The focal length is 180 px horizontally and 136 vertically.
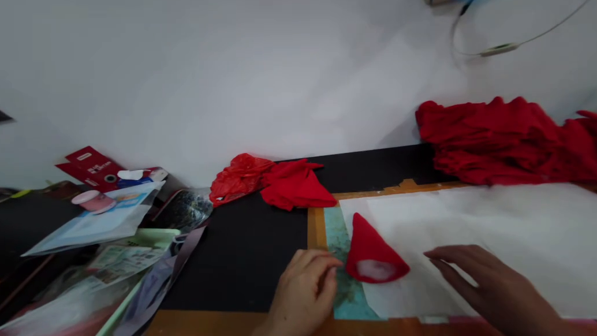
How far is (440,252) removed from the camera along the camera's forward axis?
0.275 meters

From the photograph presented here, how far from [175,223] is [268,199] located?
0.591 meters

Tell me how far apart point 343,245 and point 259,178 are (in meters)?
0.358

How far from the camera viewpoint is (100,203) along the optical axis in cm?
63.7

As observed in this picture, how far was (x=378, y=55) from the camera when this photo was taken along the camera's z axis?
0.420m

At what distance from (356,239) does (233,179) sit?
1.462ft

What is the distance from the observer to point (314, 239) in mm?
424

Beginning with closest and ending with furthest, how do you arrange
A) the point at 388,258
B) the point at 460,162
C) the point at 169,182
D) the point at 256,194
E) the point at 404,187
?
the point at 388,258 < the point at 460,162 < the point at 404,187 < the point at 256,194 < the point at 169,182

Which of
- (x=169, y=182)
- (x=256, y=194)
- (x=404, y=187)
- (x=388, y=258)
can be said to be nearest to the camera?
(x=388, y=258)

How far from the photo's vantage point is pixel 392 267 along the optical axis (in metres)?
0.324

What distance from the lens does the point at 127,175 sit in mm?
741

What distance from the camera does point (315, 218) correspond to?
46.9 centimetres

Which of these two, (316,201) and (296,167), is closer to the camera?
(316,201)

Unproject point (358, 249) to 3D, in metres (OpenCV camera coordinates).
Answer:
(0.108, 0.196, 0.346)

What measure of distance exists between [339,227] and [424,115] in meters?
0.487

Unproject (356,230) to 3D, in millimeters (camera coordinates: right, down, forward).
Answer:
(121, 171, 393)

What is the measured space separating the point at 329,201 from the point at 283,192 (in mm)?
126

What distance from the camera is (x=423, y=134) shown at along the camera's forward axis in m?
0.546

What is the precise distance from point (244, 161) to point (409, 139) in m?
0.599

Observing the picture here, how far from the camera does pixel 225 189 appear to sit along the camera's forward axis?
2.003ft

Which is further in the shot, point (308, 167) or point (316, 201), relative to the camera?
point (308, 167)

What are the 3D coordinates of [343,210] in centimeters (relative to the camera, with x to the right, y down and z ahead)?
(11.4, 13.9, 47.0)
